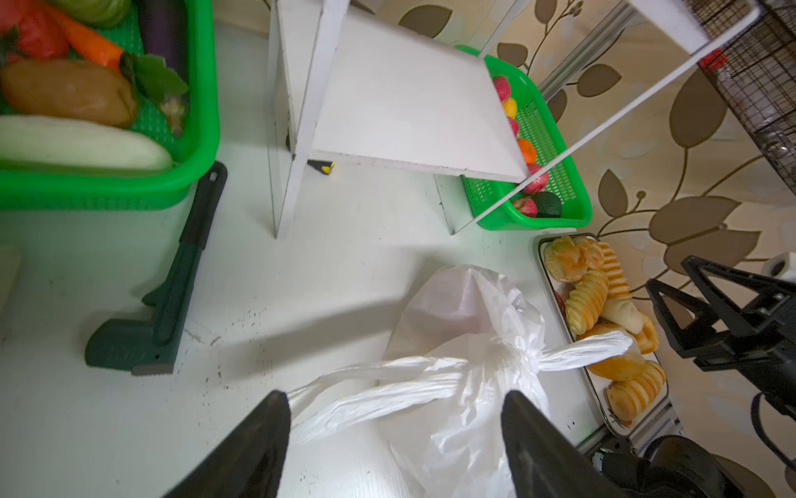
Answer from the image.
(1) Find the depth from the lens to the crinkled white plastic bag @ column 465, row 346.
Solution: 26.5 centimeters
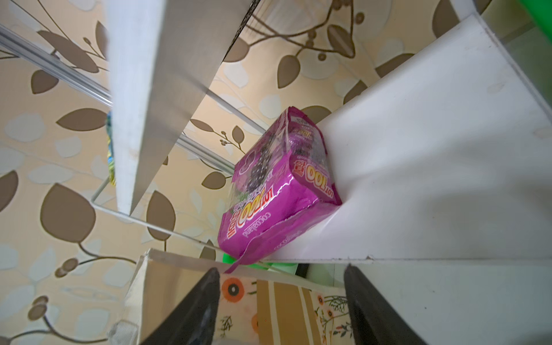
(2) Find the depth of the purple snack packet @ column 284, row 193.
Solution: 16.5 centimeters
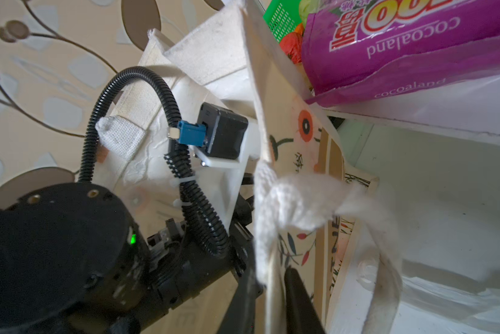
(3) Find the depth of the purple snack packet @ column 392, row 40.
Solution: 12.0 centimeters
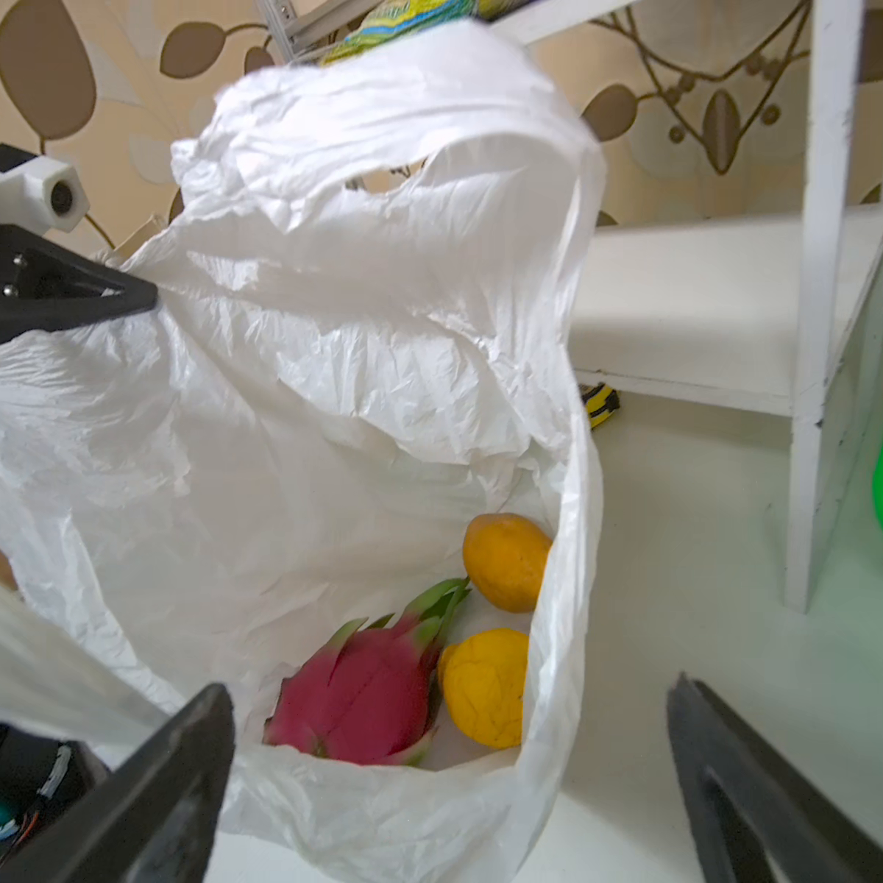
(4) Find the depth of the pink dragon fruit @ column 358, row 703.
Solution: 29.2 centimeters
